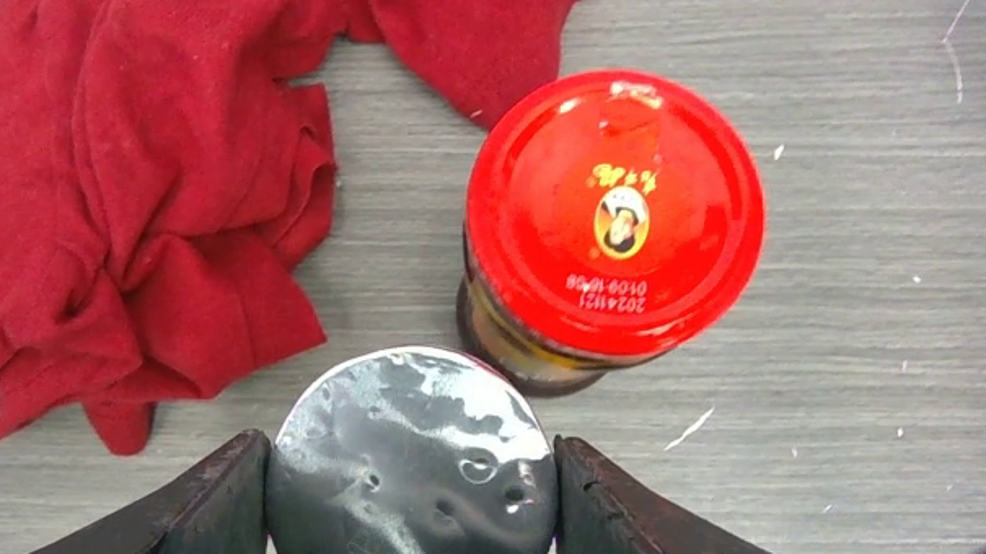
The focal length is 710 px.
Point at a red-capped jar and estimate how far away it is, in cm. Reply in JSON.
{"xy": [615, 224], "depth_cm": 15.2}
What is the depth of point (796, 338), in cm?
28.4
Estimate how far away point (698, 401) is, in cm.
28.2
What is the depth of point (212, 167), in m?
0.246
